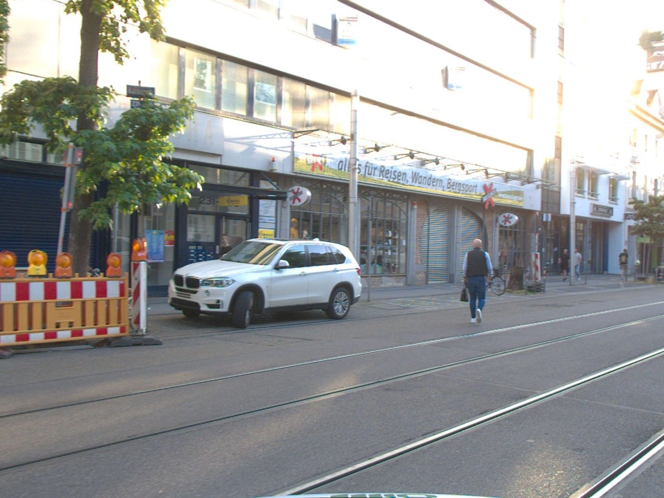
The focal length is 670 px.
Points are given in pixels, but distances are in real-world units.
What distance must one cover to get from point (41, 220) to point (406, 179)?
46.8ft

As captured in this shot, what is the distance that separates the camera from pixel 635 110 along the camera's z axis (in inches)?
1866

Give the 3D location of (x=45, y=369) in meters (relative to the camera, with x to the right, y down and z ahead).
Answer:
(-3.89, 1.55, 9.20)

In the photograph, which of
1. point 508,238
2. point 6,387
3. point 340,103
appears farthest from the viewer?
point 508,238

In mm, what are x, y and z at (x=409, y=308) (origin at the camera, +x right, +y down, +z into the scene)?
(2305, 1662, 19744)

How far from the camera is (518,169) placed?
35.2m

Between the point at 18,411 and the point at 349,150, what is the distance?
18058 mm

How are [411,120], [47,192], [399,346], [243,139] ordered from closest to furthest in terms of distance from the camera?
[399,346], [47,192], [243,139], [411,120]

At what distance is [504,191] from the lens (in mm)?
32598

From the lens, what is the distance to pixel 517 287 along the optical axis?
84.3 feet

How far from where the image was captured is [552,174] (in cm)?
3933

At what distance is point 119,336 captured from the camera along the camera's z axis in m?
10.7

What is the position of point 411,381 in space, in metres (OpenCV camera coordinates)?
(1.01, 1.59, 8.43)

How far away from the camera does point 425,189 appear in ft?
89.3

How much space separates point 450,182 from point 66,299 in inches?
821

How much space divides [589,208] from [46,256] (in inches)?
1377

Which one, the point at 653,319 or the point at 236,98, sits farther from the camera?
the point at 236,98

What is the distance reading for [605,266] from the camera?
155ft

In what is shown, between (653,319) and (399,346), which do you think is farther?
(653,319)

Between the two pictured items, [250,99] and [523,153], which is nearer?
[250,99]

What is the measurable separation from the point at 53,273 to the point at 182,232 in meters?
3.69

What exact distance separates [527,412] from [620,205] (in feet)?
145

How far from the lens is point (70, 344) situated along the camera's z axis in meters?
10.2
